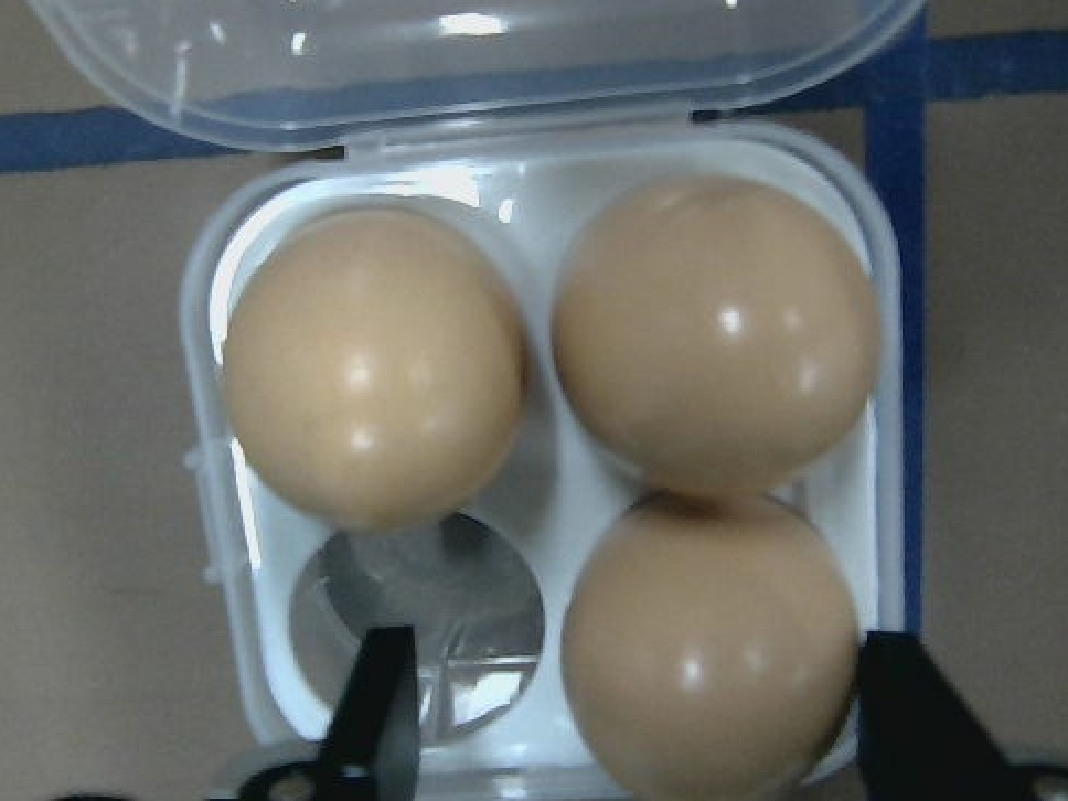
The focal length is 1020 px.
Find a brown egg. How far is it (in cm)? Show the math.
Position in the image: (711, 634)
Endpoints: (562, 650), (853, 663)
Apparent span = sqrt((853 - 562)**2 + (663 - 650)**2) = 291 px
True span ~ 4.0 cm
Depth = focal length * true span / apparent span = 1020 * 4.0 / 291 = 14.0 cm
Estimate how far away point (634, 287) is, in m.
0.12
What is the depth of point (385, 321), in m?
0.12
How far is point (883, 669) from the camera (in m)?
0.14
